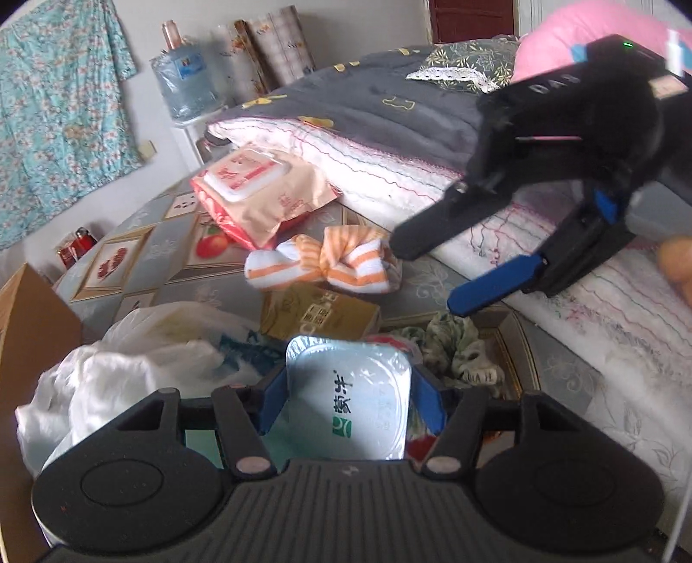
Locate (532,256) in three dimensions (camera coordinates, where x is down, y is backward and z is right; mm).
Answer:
(-21, -154, 98)

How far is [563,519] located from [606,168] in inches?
5.27

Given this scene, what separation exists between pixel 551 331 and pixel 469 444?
180 millimetres

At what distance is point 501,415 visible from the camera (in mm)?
83

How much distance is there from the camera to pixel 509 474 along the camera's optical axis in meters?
0.055

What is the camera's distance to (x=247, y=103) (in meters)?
0.498

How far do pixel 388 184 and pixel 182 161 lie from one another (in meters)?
1.711

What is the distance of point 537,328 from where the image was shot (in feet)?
0.687

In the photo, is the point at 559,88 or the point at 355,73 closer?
the point at 559,88

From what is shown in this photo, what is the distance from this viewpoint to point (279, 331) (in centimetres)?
22.1

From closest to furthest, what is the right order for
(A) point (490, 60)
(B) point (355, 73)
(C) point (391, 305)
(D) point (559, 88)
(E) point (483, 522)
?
1. (E) point (483, 522)
2. (D) point (559, 88)
3. (C) point (391, 305)
4. (A) point (490, 60)
5. (B) point (355, 73)

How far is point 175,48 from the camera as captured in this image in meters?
1.005

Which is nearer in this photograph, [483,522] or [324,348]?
[483,522]

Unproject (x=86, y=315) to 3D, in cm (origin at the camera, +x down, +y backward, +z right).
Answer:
(2.6, -32.0, -34.1)

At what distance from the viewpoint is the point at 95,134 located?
1113 millimetres

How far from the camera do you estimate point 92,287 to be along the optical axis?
354 millimetres

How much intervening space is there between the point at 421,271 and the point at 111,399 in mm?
236
